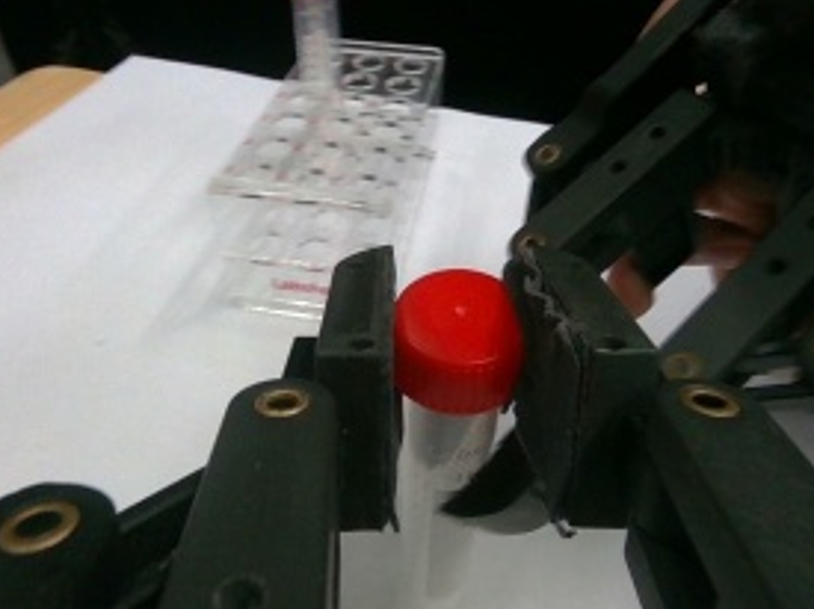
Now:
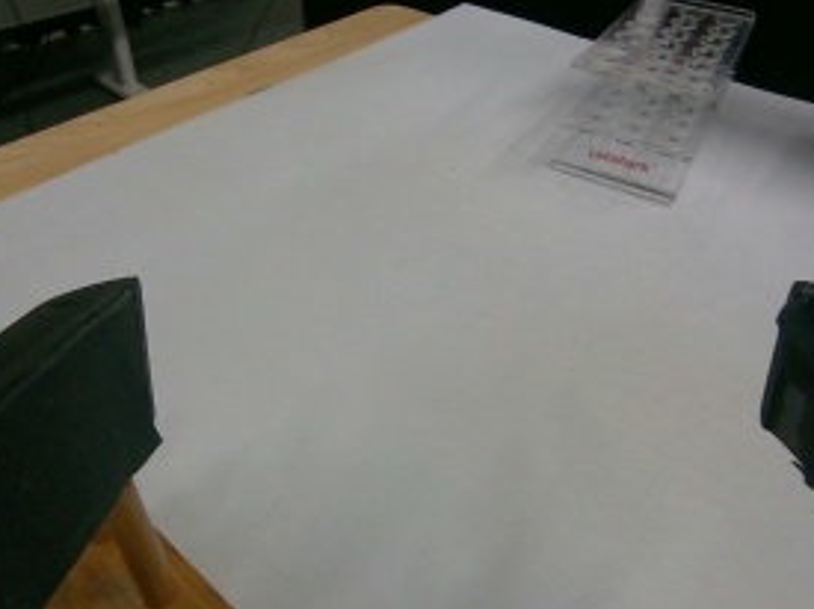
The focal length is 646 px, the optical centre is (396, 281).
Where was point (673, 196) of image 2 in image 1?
hidden
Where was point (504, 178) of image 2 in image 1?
[173, 343]
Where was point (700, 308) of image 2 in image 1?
hidden
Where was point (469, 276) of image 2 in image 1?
hidden
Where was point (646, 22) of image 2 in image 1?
[315, 86]
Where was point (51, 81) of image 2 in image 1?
out of view
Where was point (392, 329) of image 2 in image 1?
out of view
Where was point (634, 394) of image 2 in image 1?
out of view
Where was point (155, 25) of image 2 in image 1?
out of view
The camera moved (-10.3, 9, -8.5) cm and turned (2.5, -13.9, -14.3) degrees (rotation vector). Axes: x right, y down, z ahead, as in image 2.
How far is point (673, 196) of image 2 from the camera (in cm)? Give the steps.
In image 1: hidden, so can't triangulate
Estimated depth ≈ 38.9 cm
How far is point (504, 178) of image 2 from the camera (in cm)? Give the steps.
In image 1: (173, 343)
Lens distortion: small
Corrected for the turn = (173, 343) rotated by (-2.5, 13.9, 14.3) degrees = (325, 332)
Parallax in x = 325 - 504 = -179 px
Pixels from centre = 325 - 396 = -71 px
Depth = (focal length * move right - pixels from centre * move ahead) / parallax = (646 * (-10.3) - (-71) * (-8.5)) / (-179) = (-6653.8 - 603.5) / (-179) = -7257.3 / (-179) = 40.5 cm
